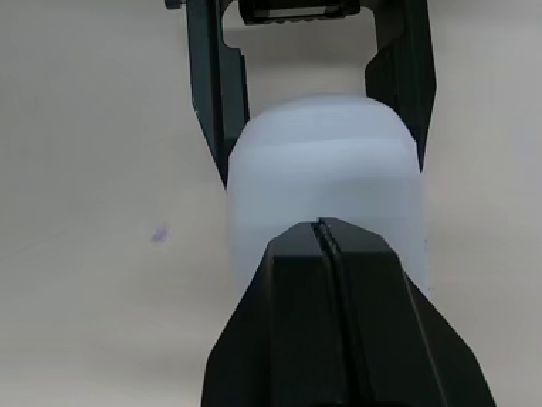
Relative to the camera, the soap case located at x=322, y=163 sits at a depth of 11.5 cm.
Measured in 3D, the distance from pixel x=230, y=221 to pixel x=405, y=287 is 6.1 cm.
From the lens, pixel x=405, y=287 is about 6.8 cm away.
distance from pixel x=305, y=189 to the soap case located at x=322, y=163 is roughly 0.7 cm
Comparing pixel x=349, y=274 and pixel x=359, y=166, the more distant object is pixel x=359, y=166.
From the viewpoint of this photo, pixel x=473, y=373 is 6.4 cm away.
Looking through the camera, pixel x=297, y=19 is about 19.3 cm away.
